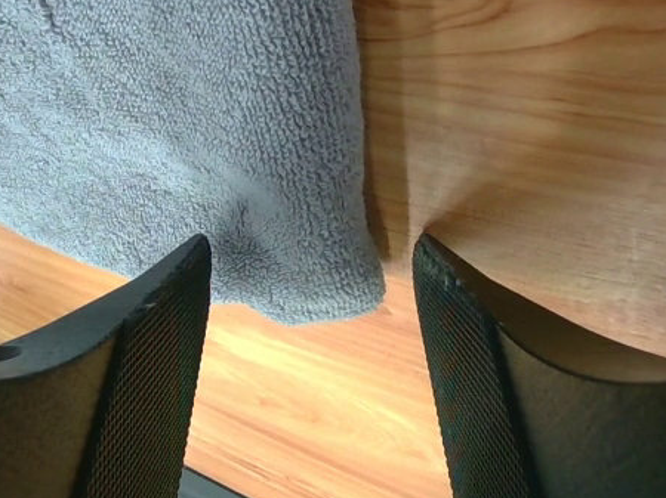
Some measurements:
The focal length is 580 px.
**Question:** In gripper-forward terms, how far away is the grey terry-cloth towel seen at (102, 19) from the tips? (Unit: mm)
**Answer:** 36

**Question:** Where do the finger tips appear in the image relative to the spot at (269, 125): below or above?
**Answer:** Below.

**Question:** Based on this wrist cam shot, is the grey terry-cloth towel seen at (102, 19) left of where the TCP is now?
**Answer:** Yes.

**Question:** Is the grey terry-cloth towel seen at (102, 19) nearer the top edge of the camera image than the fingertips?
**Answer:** Yes.

